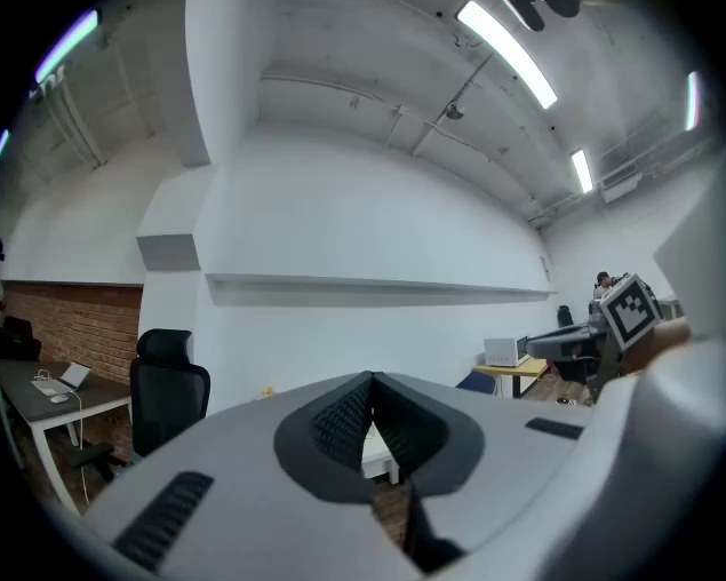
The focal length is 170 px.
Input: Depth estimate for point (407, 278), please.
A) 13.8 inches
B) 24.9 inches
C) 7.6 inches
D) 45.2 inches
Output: D
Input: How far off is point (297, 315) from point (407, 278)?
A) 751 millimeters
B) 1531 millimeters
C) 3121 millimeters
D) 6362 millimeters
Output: A
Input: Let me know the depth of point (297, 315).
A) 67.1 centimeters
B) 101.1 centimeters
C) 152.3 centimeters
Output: B
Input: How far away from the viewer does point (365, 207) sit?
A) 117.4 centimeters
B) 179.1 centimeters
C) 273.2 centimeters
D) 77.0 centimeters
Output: A
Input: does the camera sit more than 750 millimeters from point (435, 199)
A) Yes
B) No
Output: A
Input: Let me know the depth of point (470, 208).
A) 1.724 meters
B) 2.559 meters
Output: A
